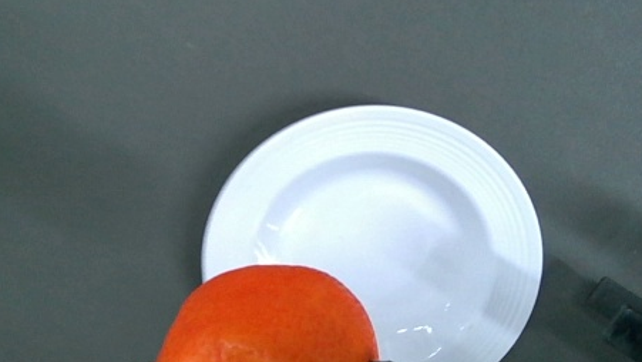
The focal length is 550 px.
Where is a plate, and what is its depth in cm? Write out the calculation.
Pixel: (386, 197)
Endpoints: (251, 153), (526, 321)
Span in pixels = √((526 − 251)² + (321 − 153)²) = 322 px
Real span ≈ 21.2 cm
Distance = focal length × real span ÷ span in pixels = 550 × 21.2 ÷ 322 = 36.2 cm
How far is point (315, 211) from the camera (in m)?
0.365
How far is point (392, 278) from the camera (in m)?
0.379
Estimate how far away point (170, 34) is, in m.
0.352
